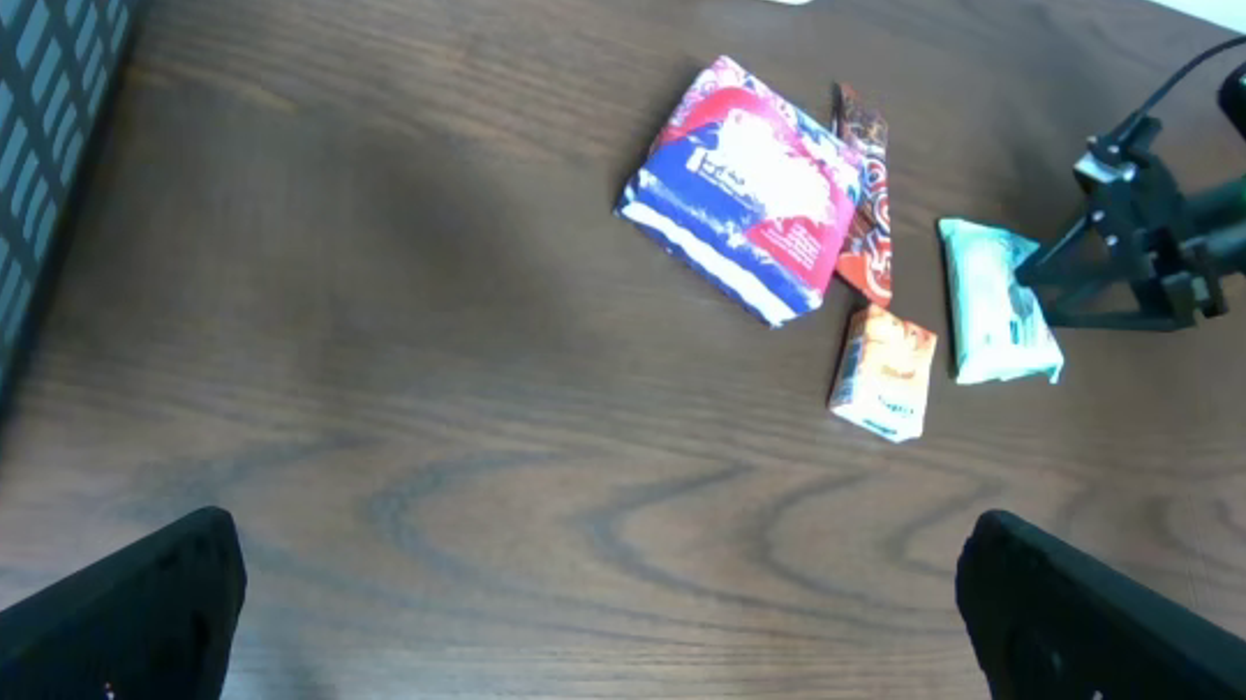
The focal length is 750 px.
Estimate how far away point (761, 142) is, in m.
0.476
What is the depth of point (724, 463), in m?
0.446
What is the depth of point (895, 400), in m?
0.477
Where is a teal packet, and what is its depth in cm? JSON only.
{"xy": [1006, 350], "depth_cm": 52.5}
